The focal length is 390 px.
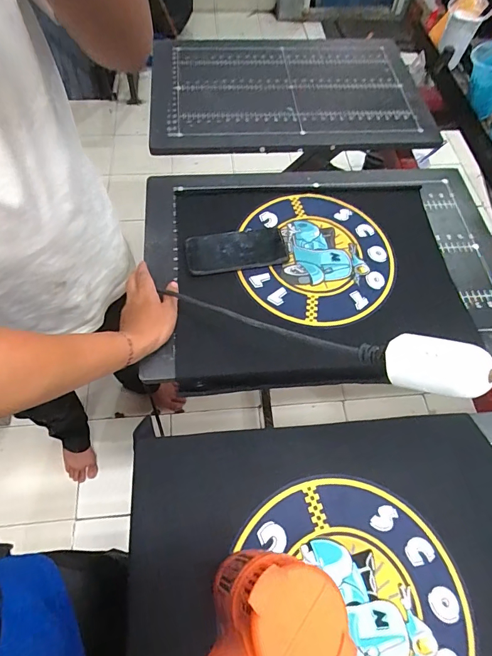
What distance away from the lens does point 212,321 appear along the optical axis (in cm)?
56.5

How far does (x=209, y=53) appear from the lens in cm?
93.1

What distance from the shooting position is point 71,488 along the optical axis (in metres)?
1.28

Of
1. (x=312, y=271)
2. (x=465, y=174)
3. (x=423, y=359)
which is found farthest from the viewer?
(x=465, y=174)

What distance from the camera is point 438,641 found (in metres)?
0.41

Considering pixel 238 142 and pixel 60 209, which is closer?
pixel 60 209

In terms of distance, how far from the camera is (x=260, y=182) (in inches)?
28.41

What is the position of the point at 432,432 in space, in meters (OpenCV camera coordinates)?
(0.246, 0.138, 0.514)

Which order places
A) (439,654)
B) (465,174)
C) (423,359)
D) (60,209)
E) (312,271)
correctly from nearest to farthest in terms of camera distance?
1. (423,359)
2. (439,654)
3. (60,209)
4. (312,271)
5. (465,174)

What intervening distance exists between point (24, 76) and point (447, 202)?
0.68 meters

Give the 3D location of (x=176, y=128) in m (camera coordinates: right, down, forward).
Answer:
(-0.148, -0.423, 0.824)

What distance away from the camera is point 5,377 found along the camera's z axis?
342 mm

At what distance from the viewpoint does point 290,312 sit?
0.59m

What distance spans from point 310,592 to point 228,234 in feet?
1.73

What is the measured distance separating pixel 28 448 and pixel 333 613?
1379mm

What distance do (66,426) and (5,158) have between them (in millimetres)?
1003

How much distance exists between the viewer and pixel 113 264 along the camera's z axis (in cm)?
65.1

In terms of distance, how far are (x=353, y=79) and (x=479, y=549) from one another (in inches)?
36.71

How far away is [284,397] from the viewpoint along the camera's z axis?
50.79 inches

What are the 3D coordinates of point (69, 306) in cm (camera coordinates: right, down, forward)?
(-26.9, -3.3, 59.3)

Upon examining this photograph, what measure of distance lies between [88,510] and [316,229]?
1147mm

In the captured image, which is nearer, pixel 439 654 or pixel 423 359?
pixel 423 359
